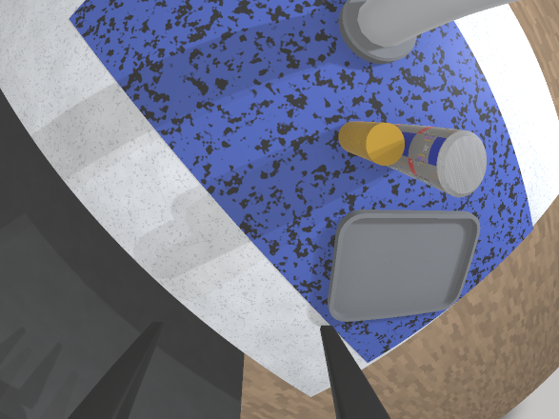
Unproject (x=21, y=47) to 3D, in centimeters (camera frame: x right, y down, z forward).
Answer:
(-36.7, -23.4, 23.0)

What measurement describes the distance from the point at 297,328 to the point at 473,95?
407 millimetres

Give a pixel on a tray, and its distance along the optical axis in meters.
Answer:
(400,262), 0.353 meters

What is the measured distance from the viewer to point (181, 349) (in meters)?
0.541

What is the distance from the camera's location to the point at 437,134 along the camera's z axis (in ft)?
0.629

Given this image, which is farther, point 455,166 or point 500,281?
point 500,281

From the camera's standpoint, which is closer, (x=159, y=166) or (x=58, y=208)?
(x=159, y=166)

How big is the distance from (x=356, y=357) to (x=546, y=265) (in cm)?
205.6

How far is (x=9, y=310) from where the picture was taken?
0.261 metres

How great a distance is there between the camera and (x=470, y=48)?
26.9 centimetres

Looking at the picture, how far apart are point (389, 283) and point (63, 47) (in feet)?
1.791

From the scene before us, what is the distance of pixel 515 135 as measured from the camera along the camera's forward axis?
307 millimetres

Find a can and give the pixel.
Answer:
[443, 158]

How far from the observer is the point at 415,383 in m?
1.589

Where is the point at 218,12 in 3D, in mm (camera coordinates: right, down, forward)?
(-66, -216, 251)

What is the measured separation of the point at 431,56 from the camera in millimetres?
273

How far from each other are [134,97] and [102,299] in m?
0.393

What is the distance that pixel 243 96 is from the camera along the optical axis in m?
0.283

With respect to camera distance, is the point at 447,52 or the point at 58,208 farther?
the point at 58,208

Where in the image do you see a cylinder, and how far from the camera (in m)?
(372,141), 0.216 m
